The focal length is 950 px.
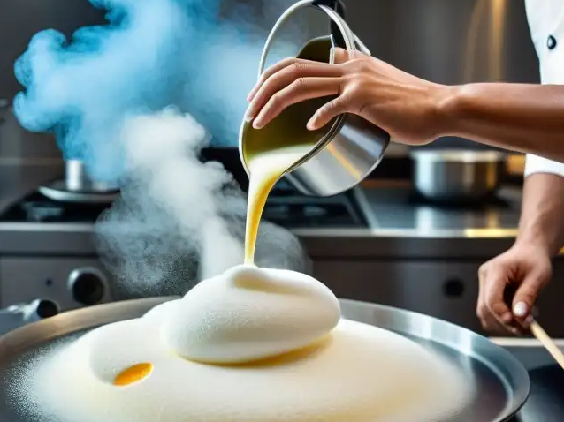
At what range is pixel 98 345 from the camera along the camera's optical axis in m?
1.26

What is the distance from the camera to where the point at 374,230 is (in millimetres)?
2653

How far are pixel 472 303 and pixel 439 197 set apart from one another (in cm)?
43

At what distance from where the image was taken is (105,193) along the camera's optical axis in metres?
2.91

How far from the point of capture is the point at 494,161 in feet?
9.79

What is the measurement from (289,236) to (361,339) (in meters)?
1.33

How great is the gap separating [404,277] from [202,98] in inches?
44.3

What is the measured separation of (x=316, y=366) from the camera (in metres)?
1.22

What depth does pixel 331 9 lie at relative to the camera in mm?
1295

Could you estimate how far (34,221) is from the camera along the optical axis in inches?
108

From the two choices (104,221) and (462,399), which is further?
(104,221)

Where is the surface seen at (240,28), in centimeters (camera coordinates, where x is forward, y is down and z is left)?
(339, -66, 15)

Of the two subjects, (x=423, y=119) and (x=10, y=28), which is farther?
(x=10, y=28)

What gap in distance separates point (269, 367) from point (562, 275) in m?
1.63

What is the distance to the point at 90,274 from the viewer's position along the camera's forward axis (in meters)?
2.62

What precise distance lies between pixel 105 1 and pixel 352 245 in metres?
1.40

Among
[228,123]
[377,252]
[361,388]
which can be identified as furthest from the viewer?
[228,123]

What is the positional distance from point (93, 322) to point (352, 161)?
0.48 metres

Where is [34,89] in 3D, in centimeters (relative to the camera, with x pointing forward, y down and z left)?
(335, -43, 88)

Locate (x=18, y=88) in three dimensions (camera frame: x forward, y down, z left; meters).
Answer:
(3.49, -0.45, 0.98)

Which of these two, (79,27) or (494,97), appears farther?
(79,27)

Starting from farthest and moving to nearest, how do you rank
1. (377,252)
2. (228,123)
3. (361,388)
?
(228,123), (377,252), (361,388)

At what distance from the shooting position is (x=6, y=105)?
3.12m
